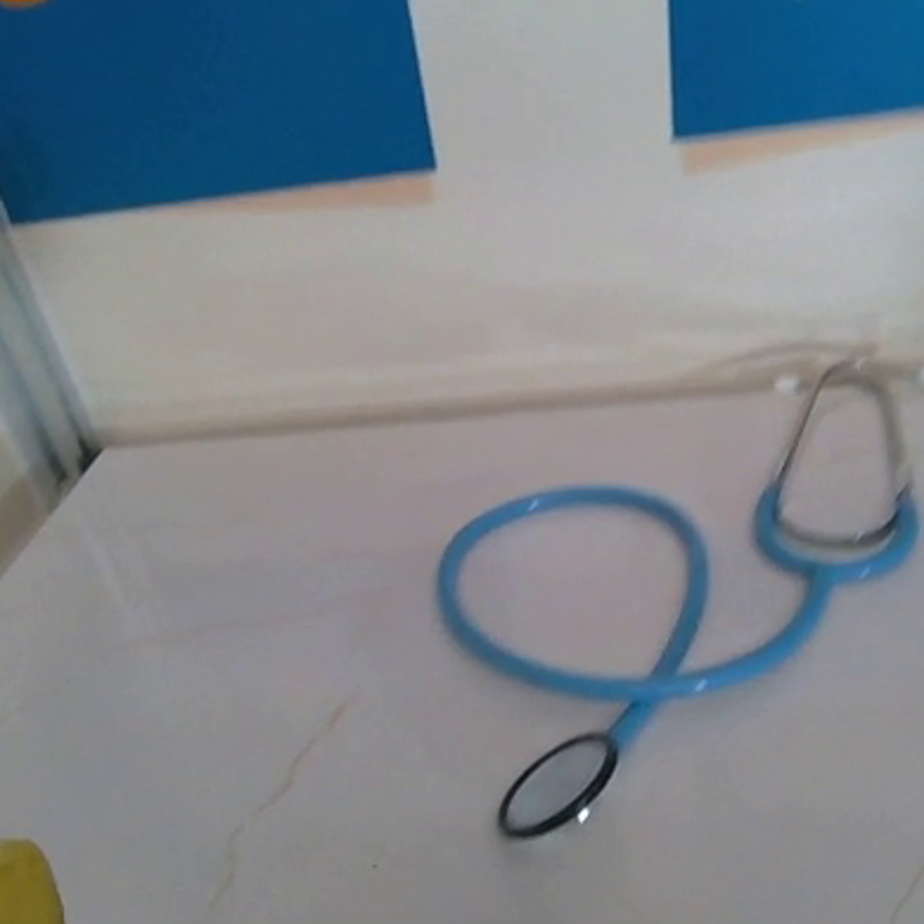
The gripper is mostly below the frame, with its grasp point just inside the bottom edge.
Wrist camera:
The side-to-side move that centers the gripper on the stethoscope at (695, 593) is 75 millimetres to the right.
